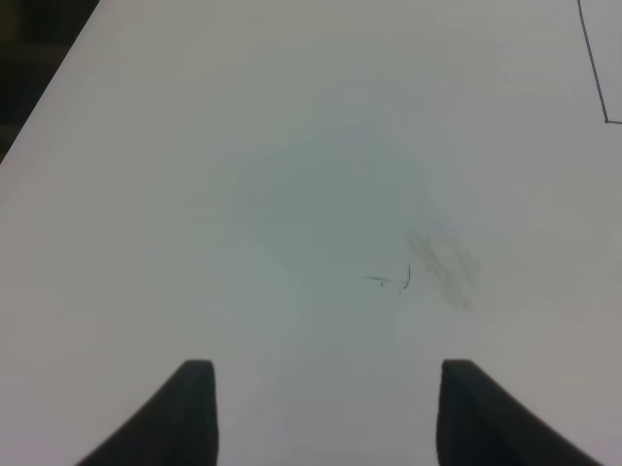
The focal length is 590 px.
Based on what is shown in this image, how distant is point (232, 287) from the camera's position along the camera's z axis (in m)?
0.385

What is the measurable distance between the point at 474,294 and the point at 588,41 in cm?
29.2

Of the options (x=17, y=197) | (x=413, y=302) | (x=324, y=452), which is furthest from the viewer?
(x=17, y=197)

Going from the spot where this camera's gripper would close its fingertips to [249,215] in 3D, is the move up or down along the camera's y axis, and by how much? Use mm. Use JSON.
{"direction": "up", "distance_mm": 45}

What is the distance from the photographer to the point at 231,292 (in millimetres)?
383

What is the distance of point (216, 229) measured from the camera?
409 millimetres

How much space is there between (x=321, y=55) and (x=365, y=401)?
299 millimetres

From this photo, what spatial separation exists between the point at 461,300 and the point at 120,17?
380 millimetres

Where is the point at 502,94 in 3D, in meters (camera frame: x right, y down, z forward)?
(0.154, -0.118, 0.491)

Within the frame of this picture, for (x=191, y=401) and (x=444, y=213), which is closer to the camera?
(x=191, y=401)

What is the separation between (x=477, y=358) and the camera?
0.366 metres

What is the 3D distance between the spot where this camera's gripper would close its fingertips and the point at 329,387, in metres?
0.236

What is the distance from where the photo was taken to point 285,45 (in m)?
0.513

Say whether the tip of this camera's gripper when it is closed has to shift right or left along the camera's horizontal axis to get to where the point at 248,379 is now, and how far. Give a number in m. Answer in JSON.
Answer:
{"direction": "left", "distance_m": 0.044}

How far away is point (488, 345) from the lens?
371 millimetres

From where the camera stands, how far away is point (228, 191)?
426mm

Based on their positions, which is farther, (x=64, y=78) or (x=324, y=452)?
(x=64, y=78)

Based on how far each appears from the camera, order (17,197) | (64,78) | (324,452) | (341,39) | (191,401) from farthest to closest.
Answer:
(341,39)
(64,78)
(17,197)
(324,452)
(191,401)

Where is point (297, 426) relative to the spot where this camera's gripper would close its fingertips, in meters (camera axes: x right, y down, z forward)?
(-0.014, 0.079, 0.216)

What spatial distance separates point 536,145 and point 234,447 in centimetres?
31.6

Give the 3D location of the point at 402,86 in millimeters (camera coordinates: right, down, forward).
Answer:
(72, -125, 491)

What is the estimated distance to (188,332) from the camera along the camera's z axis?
367 mm

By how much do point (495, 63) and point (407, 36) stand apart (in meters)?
0.080

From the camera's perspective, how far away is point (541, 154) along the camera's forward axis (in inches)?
18.00

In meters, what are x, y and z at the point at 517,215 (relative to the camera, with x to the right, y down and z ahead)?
(0.145, -0.016, 0.426)

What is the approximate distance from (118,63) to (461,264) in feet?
1.054
